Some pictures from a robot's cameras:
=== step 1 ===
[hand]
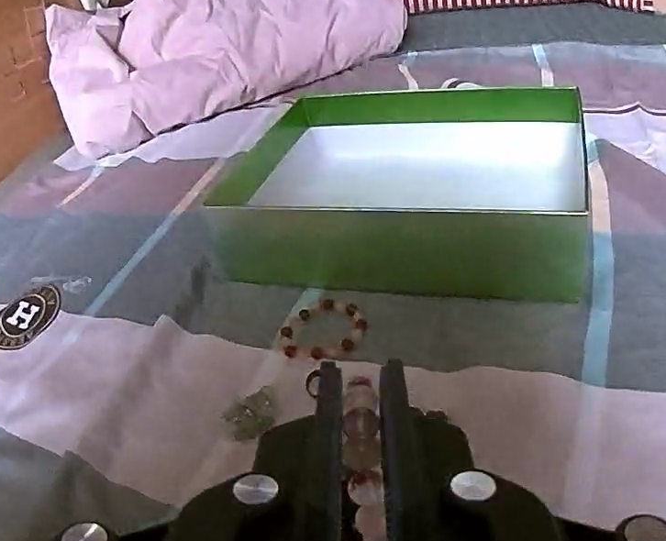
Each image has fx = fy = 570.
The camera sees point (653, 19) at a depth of 807 mm.
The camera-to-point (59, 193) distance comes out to 667 mm.
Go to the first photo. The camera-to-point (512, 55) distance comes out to 729 mm.
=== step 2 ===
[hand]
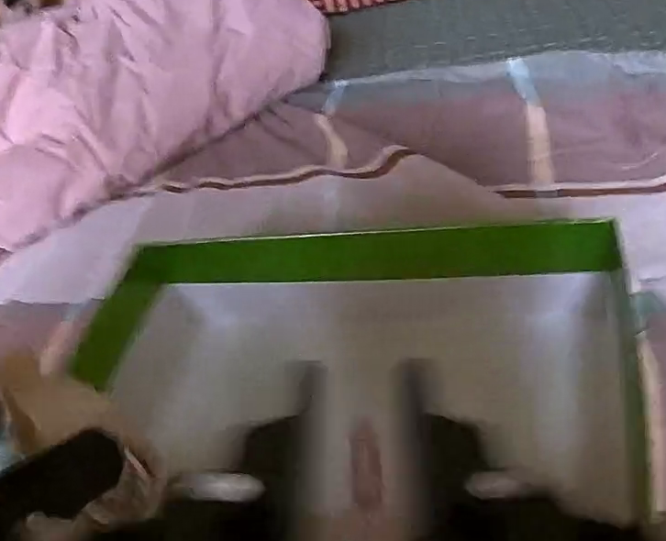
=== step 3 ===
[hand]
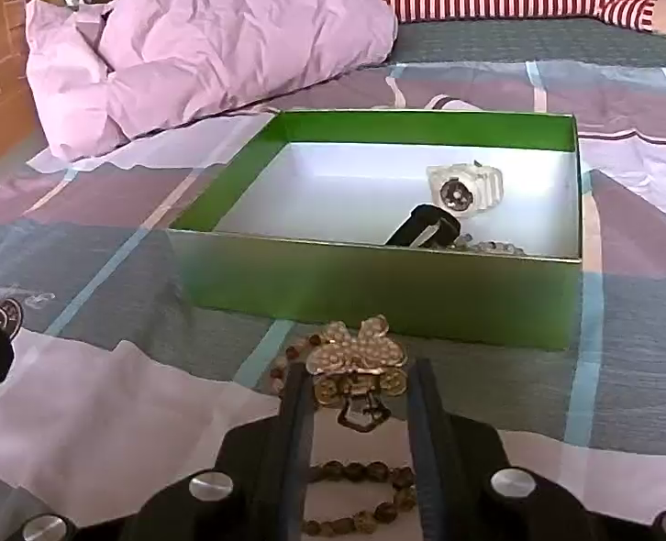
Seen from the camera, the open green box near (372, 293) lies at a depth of 349 mm.
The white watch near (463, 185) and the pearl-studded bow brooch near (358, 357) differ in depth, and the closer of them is the pearl-studded bow brooch.
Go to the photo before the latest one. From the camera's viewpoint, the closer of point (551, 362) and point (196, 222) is point (551, 362).
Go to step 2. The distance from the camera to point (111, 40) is 541 mm.
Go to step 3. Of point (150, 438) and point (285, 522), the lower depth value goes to point (285, 522).
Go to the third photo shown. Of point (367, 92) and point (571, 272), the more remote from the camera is point (367, 92).
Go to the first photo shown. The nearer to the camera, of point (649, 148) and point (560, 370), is point (560, 370).
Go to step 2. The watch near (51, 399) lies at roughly 146 mm from the camera.
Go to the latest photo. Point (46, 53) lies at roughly 690 mm from the camera.
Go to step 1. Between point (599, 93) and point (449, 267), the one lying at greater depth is point (599, 93).
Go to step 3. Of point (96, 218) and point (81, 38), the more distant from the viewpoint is point (81, 38).
